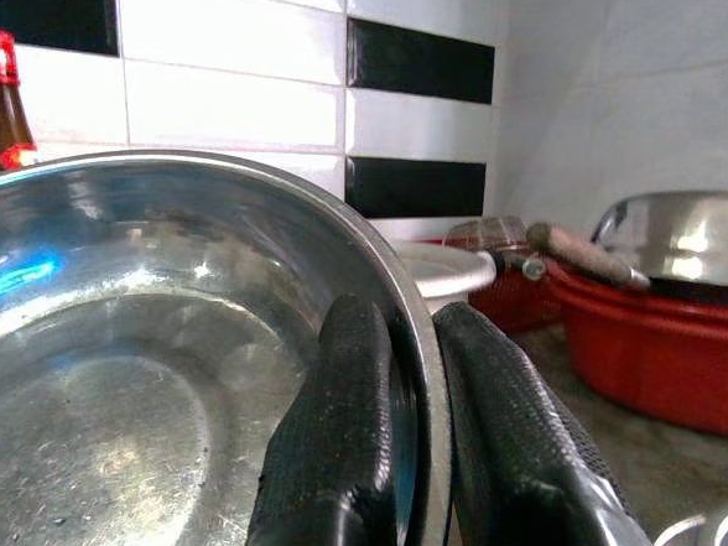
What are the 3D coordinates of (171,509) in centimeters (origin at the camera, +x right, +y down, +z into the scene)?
(-4.3, 5.3, 11.1)

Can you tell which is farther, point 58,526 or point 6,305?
point 6,305

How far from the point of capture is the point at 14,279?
14.3 centimetres

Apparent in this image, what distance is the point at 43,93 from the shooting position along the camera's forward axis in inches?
20.94

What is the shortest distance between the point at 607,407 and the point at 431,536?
0.435m

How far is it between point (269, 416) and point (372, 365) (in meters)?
0.064

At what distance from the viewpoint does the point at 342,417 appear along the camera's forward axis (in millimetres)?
61

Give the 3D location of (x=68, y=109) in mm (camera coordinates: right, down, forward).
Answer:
(-322, -178, 546)

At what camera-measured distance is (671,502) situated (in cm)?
31.7

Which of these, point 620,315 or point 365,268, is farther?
point 620,315

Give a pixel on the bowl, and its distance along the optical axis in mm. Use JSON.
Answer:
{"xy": [117, 394], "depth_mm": 132}

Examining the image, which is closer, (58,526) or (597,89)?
(58,526)

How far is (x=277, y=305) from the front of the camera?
141 mm

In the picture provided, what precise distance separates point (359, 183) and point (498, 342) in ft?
2.298

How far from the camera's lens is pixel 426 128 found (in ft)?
2.634

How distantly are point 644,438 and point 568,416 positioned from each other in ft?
1.302

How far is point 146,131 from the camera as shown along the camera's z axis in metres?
0.593

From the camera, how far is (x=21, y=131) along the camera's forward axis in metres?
0.386
